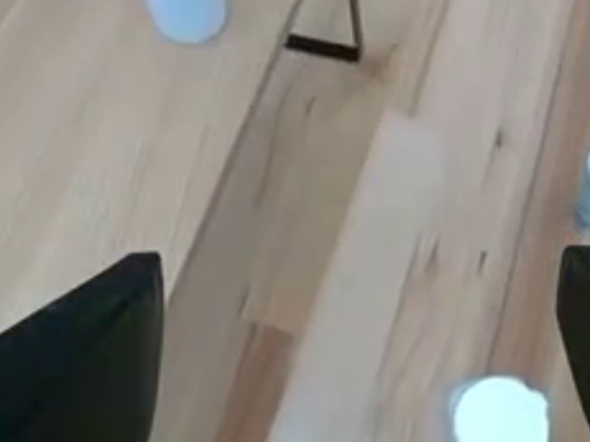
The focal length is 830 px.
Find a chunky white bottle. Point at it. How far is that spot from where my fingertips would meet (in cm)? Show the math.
Where the fingertips would meet: at (360, 288), depth ~ 11.0 cm
Chunky white bottle: at (499, 438), depth ~ 34.3 cm
Forward = object depth - fingertip depth = 34.3 - 11.0 = 23.3 cm
Right of the fingertips ~ 8.0 cm
Down from the fingertips ~ 10.3 cm
Distance = sqrt(forward**2 + right**2 + down**2) = sqrt(23.3**2 + 8.0**2 + 10.3**2) = 26.7 cm
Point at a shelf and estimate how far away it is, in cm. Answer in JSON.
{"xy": [60, 60], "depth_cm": 38.5}
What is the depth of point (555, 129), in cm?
49.9
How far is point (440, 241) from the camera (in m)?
0.476
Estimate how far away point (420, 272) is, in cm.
46.8
